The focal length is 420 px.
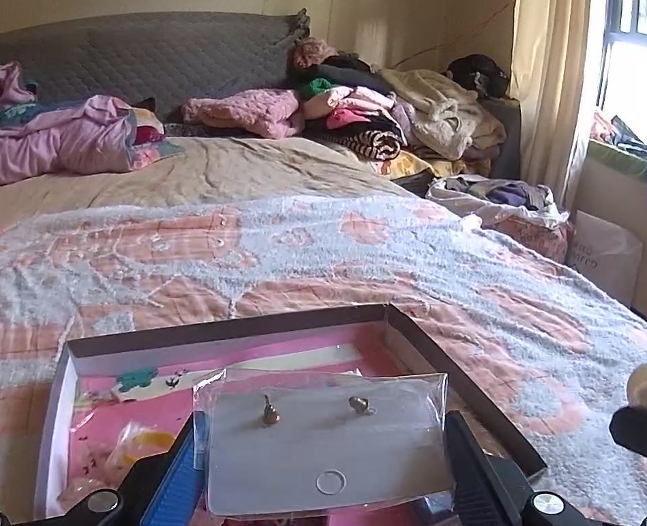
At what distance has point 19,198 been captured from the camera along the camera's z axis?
2.752 ft

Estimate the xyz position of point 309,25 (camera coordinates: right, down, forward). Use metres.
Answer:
(-0.071, -1.230, 1.922)

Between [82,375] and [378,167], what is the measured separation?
148.2 cm

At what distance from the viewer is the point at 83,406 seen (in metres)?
0.276

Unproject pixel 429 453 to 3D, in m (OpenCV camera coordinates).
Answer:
(0.029, 0.050, 0.102)

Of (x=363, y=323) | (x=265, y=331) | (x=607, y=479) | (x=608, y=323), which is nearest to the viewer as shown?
(x=607, y=479)

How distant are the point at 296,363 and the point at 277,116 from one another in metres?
1.398

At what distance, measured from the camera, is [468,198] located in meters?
1.444

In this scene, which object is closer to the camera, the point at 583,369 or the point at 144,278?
the point at 583,369

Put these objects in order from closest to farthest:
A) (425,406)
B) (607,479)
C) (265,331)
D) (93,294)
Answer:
(425,406) → (607,479) → (265,331) → (93,294)

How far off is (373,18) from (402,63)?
0.330 metres

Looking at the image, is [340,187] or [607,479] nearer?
[607,479]

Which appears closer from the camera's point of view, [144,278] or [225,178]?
[144,278]

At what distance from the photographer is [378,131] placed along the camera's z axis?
1624mm

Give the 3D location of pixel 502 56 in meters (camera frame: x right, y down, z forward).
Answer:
(0.905, -1.089, 1.846)

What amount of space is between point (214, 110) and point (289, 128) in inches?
12.66

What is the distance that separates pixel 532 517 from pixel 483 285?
52.4 cm

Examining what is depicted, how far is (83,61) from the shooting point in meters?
1.545

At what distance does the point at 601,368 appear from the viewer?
38.5 centimetres

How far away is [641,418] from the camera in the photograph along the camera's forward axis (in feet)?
0.414

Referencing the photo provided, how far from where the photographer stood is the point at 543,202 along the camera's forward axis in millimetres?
1425

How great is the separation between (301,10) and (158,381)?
213.7 centimetres

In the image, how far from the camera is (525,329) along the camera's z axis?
0.442m
